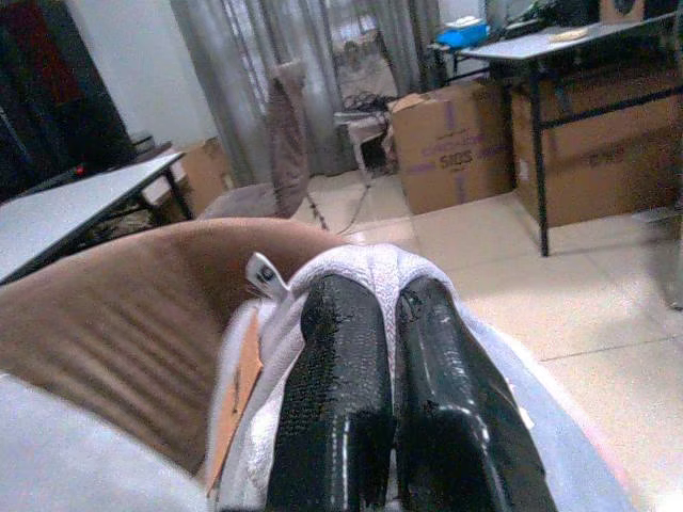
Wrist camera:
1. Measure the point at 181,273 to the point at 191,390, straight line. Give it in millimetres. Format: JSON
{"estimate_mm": 192}
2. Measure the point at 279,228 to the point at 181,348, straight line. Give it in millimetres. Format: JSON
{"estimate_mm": 256}
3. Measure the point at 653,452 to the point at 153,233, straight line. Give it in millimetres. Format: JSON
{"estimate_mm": 1049}
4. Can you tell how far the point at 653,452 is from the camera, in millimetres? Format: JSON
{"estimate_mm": 865}
